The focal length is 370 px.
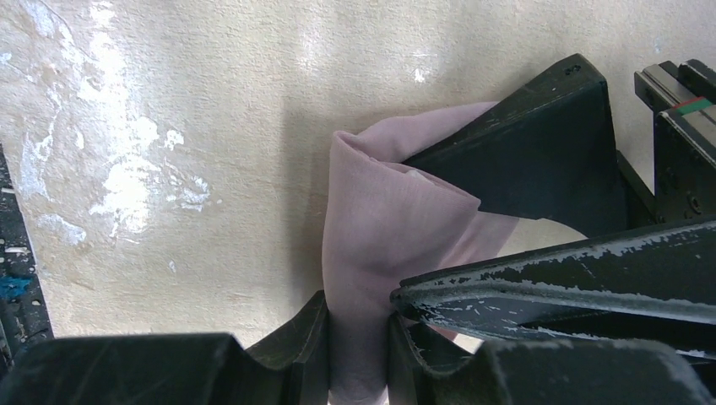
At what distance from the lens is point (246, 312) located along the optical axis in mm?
156

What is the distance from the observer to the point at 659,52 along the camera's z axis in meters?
0.158

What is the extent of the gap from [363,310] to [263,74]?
3.25 inches

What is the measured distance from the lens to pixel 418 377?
0.054m

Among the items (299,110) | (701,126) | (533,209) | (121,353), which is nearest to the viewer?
(121,353)

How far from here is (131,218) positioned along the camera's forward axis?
12.7 cm

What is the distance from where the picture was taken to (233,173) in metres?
0.131

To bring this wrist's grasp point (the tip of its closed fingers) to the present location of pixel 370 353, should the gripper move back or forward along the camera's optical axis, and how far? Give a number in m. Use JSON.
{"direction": "back", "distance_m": 0.030}

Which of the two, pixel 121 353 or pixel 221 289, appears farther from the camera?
pixel 221 289

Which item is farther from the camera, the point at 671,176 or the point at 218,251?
the point at 218,251

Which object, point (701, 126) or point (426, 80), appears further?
point (426, 80)

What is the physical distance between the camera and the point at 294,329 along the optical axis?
94 millimetres

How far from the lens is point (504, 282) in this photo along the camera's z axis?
87 millimetres

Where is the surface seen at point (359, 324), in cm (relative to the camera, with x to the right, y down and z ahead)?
(-0.2, 3.6, 11.4)

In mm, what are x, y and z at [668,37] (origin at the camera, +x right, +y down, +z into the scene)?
(131, -73, 156)

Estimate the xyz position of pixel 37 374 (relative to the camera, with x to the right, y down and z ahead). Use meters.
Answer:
(-0.028, 0.014, 0.031)

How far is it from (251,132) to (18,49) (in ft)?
0.213

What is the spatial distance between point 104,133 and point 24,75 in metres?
0.023

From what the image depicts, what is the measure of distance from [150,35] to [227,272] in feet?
0.284

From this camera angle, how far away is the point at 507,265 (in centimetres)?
8.8

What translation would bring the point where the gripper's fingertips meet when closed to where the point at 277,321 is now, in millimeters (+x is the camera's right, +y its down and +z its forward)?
(-36, 15, 16)

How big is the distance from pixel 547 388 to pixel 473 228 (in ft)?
0.423

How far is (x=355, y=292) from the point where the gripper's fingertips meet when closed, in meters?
0.034

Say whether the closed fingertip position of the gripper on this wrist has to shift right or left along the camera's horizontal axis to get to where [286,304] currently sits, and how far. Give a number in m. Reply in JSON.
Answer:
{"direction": "left", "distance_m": 0.032}

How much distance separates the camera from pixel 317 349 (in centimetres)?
8.1

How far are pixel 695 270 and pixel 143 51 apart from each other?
14.8cm

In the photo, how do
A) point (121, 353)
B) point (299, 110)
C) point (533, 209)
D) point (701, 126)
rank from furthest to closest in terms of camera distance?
point (533, 209) → point (299, 110) → point (701, 126) → point (121, 353)
